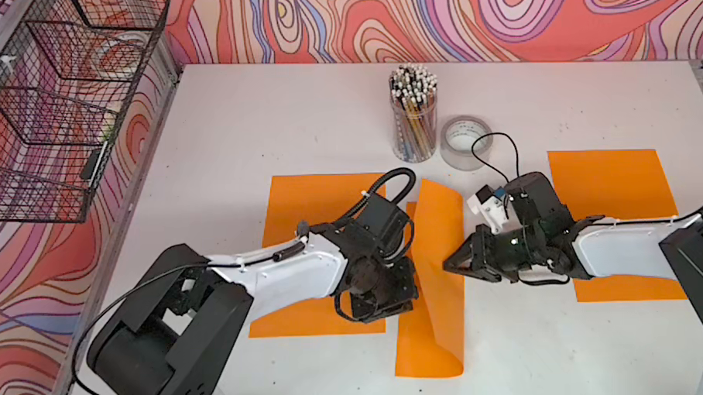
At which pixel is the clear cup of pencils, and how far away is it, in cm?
(413, 88), 94.7 cm
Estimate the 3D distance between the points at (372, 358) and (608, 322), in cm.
36.8
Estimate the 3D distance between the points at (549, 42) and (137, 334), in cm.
98.6
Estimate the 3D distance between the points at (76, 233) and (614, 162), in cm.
94.9
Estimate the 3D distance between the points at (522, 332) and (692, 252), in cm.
42.2
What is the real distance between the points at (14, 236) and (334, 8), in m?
0.669
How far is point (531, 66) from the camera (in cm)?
127.6
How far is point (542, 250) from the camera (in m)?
0.759
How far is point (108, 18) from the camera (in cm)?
100.7
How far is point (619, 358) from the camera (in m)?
0.849
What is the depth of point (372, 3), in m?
1.152
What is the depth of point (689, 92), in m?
1.207
